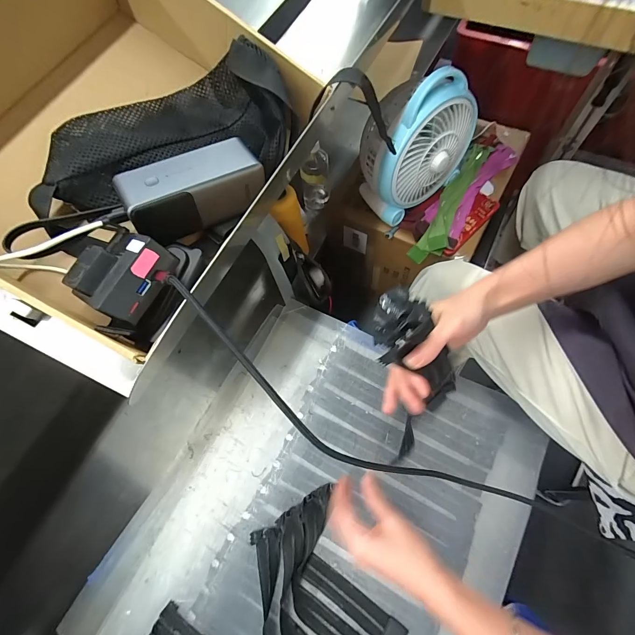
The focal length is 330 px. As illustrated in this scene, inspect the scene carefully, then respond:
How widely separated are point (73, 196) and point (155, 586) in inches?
20.52

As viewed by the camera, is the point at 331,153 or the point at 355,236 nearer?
the point at 355,236

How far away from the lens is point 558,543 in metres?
0.779

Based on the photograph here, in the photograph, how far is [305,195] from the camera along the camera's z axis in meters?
0.882

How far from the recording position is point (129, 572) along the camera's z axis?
1.574 ft

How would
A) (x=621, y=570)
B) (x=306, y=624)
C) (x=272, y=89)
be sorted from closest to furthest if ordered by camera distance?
(x=272, y=89), (x=306, y=624), (x=621, y=570)

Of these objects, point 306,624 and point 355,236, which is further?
point 355,236

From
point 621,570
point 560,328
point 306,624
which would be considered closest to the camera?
point 560,328

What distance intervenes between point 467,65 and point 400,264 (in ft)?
1.996

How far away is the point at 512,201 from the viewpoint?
113.5 centimetres

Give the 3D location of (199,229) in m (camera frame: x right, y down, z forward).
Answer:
(-0.119, -0.088, 0.333)

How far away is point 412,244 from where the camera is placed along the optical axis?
70.2 centimetres

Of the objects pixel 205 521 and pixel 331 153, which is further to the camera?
pixel 331 153

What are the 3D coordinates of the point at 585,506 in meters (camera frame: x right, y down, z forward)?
(0.646, 0.455, 0.797)

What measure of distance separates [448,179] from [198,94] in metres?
0.525

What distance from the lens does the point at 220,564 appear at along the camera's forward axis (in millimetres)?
475

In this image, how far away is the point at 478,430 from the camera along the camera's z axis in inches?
20.28

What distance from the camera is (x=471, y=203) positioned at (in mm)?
699

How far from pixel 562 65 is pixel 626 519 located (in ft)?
2.049

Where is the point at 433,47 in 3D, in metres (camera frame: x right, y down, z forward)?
(0.370, -0.859, 1.055)

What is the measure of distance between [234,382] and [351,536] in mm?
304

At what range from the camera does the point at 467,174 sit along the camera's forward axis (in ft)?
2.373

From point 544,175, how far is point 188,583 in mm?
893
